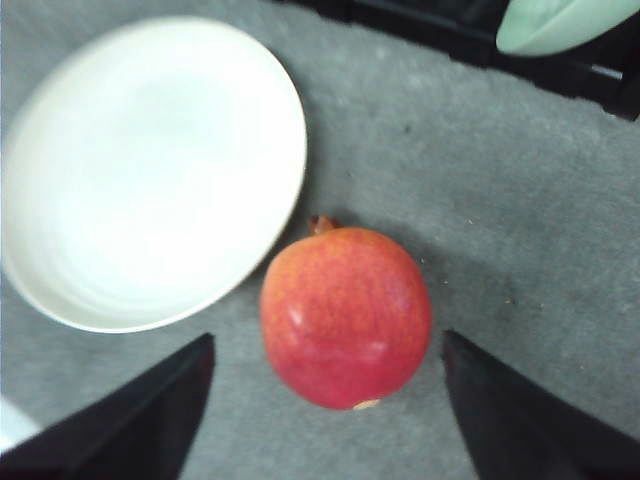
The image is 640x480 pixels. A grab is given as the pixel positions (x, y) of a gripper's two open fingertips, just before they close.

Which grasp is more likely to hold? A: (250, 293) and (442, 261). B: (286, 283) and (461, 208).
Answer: A

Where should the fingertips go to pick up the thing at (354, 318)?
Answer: [[295, 409], [398, 229]]

